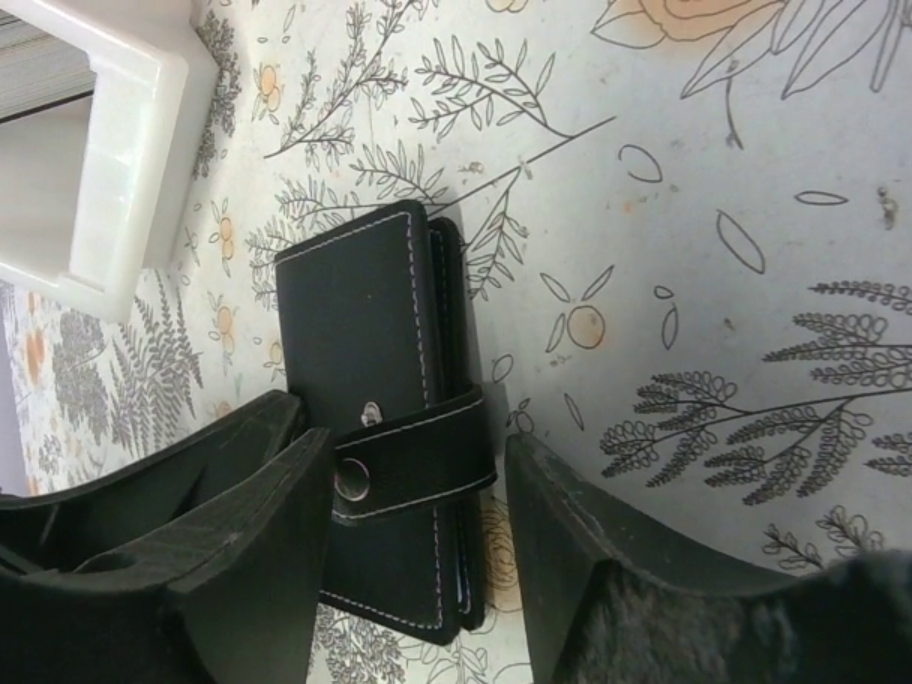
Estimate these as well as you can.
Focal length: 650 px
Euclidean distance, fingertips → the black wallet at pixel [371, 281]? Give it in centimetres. about 4.6 centimetres
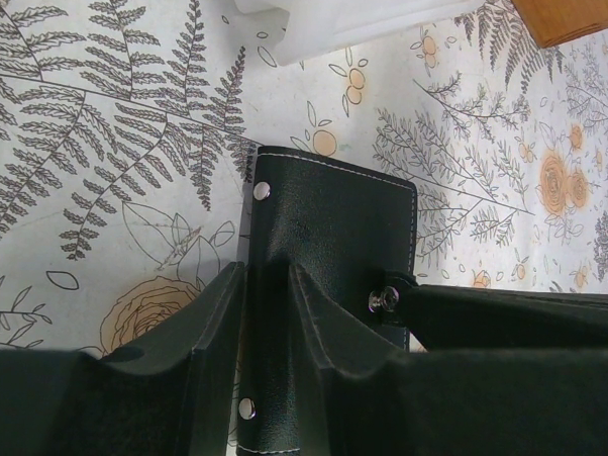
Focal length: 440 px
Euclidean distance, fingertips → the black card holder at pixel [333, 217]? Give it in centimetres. about 3.5 centimetres
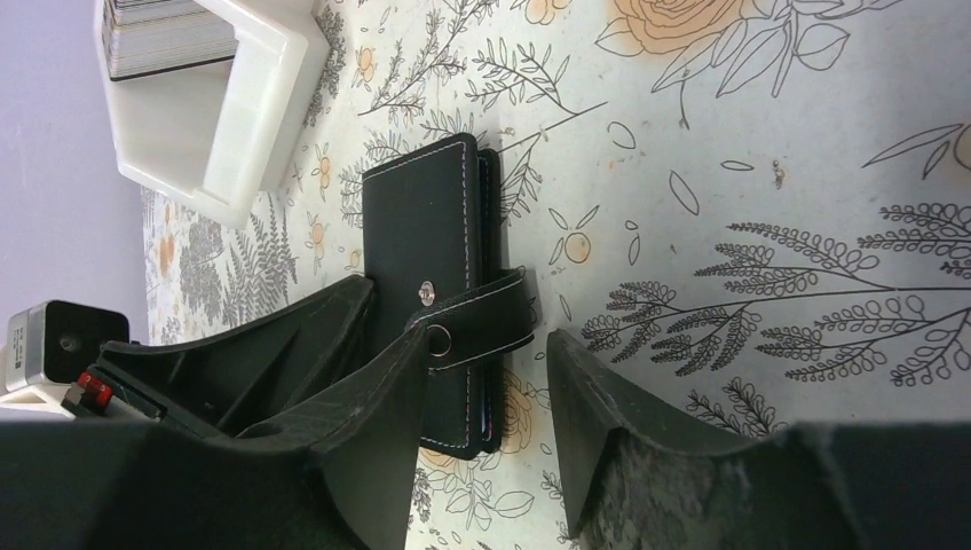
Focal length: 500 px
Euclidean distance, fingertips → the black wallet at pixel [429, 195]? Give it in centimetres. about 5.8 centimetres
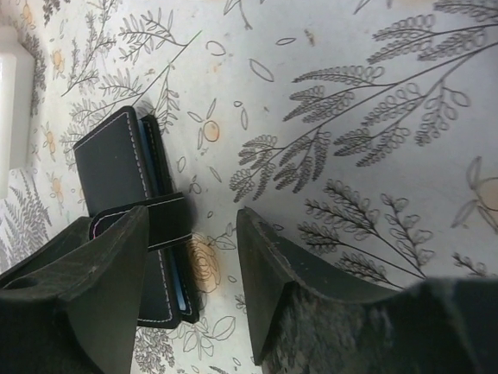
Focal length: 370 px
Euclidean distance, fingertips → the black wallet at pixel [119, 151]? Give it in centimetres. about 5.7 centimetres
